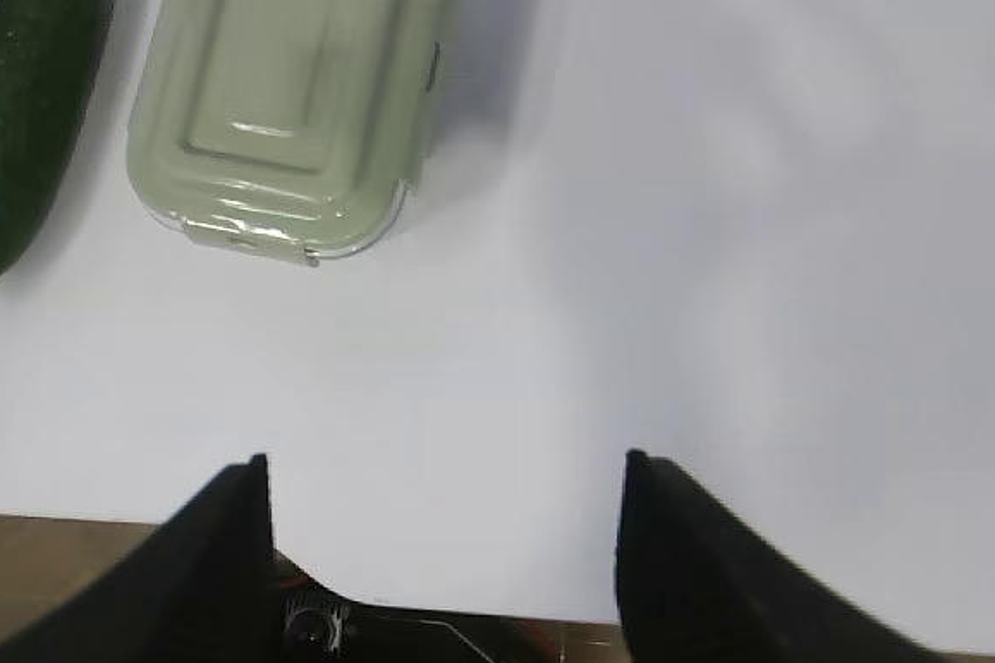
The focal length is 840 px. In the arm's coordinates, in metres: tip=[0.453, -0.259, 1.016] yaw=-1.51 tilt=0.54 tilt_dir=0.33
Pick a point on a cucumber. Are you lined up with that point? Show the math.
Cucumber: pixel (16, 122)
Spot straight below the gripper: (514, 455)
Offset right in the image ≈ -0.191 m
Offset up in the image ≈ 0.130 m
Image right, in the arm's axes = (cos(yaw), sin(yaw)) = (cos(-1.51), sin(-1.51)) = (0.061, -0.998)
Image up, in the arm's axes = (-sin(yaw), cos(yaw)) = (0.998, 0.061)
Move = offset right × image right + offset up × image up = -0.191 × (0.061, -0.998) + 0.130 × (0.998, 0.061) = (0.118, 0.199) m
Target = tip + move = (0.453, -0.259) + (0.118, 0.199) = (0.571, -0.060) m
Distance to move = √(0.118² + 0.199²) = 0.231 m
Lined up (within 0.02 m)? 0.231 ≥ 0.02, so no
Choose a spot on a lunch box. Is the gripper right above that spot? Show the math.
Lunch box: pixel (299, 103)
Spot straight below the gripper: (514, 455)
Offset right in the image ≈ -0.069 m
Offset up in the image ≈ 0.121 m
Image right, in the arm's axes = (cos(yaw), sin(yaw)) = (cos(-1.51), sin(-1.51)) = (0.061, -0.998)
Image up, in the arm's axes = (-sin(yaw), cos(yaw)) = (0.998, 0.061)
Move = offset right × image right + offset up × image up = -0.069 × (0.061, -0.998) + 0.121 × (0.998, 0.061) = (0.117, 0.076) m
Target = tip + move = (0.453, -0.259) + (0.117, 0.076) = (0.570, -0.183) m
Distance to move = √(0.117² + 0.076²) = 0.140 m
Lined up (within 0.02 m)? 0.140 ≥ 0.02, so no
